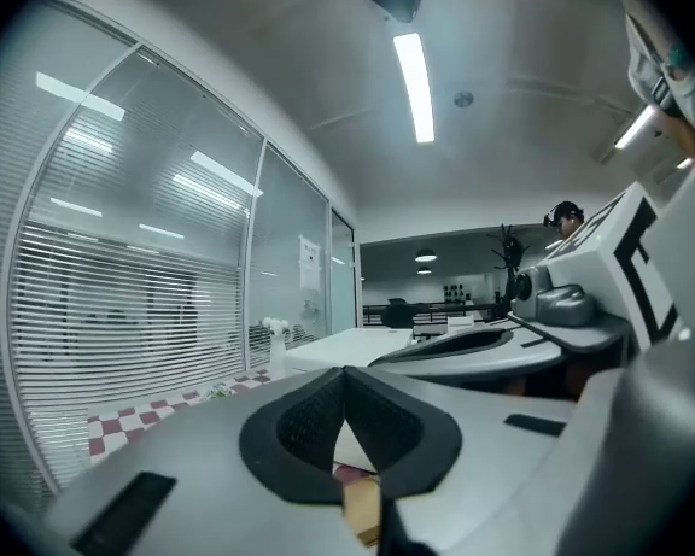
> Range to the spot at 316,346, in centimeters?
About 44.3 cm.
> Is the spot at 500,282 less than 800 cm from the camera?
Yes.
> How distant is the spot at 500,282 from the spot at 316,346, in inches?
About 217.2 in.
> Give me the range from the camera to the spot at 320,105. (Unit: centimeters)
About 163.3 cm.
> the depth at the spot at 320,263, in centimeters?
About 177.7 cm.
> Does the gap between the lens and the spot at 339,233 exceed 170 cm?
Yes.
